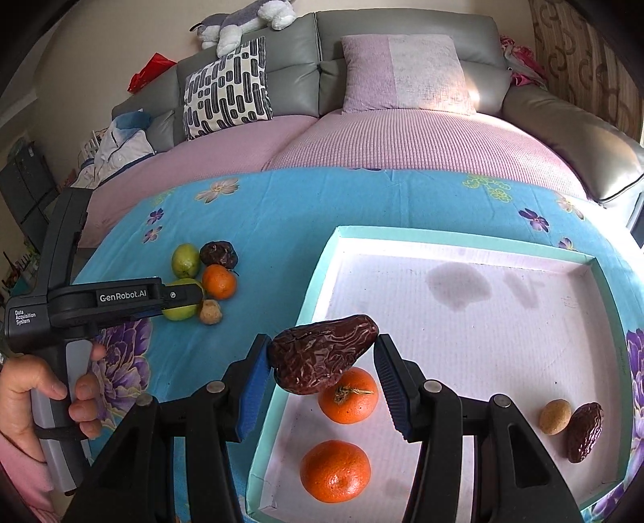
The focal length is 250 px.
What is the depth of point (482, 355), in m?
0.145
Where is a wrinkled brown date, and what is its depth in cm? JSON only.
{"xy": [309, 358], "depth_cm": 10.0}
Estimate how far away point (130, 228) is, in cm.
37.7
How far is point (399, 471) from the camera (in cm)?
11.0
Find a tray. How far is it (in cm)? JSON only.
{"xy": [522, 320], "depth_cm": 15.1}
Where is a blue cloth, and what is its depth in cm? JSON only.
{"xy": [278, 218], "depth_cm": 29.6}
